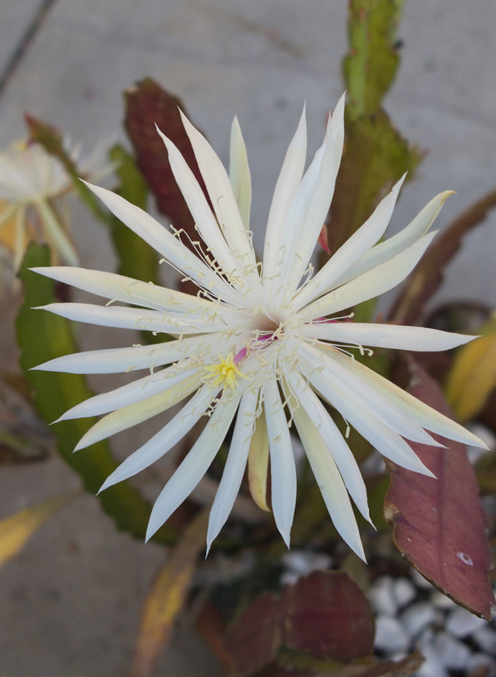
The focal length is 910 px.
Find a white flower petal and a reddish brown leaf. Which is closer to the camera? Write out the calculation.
White flower petal: pixel (129, 290), depth ~ 31.1 cm
Reddish brown leaf: pixel (153, 147), depth ~ 39.6 cm
Depths: 31.1 < 39.6
Answer: white flower petal
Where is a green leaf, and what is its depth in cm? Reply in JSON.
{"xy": [67, 395], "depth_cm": 39.2}
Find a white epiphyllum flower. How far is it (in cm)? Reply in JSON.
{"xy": [258, 338], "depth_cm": 33.4}
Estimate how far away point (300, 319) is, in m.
0.312
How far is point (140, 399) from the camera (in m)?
0.313
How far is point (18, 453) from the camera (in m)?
0.494
